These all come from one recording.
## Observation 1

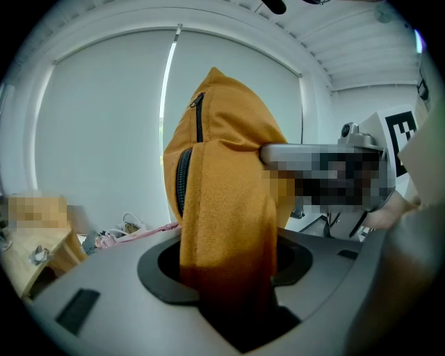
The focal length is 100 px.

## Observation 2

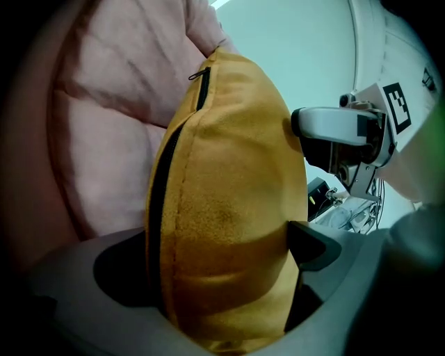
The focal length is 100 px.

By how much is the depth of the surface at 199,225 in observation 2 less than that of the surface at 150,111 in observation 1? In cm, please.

53.6 centimeters

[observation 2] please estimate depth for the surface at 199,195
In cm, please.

6.8 centimeters

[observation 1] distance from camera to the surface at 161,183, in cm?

75.0 centimeters

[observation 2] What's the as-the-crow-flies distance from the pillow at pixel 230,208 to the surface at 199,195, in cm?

2.3 centimeters

